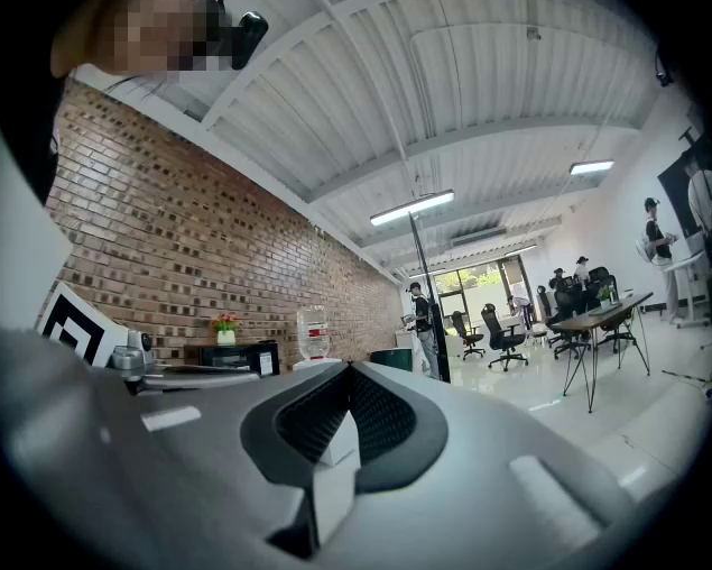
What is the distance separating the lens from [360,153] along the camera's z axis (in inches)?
55.89

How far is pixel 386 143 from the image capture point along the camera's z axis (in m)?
1.325

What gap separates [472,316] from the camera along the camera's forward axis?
3973mm

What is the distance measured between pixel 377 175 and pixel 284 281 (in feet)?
4.459

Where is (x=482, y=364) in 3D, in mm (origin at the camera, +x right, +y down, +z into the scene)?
(2028, 1280, 2224)

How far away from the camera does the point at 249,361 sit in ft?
1.919

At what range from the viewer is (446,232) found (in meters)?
3.160

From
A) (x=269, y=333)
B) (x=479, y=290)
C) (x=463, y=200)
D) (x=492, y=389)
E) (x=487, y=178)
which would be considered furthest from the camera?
(x=479, y=290)

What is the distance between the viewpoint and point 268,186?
127.1 cm

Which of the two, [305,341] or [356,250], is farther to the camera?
[356,250]

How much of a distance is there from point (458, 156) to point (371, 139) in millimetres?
1022

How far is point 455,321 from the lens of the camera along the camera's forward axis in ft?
11.294

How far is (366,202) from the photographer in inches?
85.06

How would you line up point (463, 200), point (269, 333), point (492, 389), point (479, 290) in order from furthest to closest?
point (479, 290) → point (463, 200) → point (492, 389) → point (269, 333)

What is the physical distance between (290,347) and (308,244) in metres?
1.021

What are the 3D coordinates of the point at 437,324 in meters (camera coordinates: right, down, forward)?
(0.367, 0.180, 0.712)

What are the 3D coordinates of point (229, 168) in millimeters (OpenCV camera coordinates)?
(-935, -851, 918)

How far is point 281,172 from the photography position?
147.1 cm

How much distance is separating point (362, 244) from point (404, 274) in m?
1.705

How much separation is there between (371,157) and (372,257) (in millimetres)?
2620

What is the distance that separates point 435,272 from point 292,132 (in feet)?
14.410

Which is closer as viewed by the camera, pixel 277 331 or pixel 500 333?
pixel 277 331

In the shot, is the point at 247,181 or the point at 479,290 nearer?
the point at 247,181
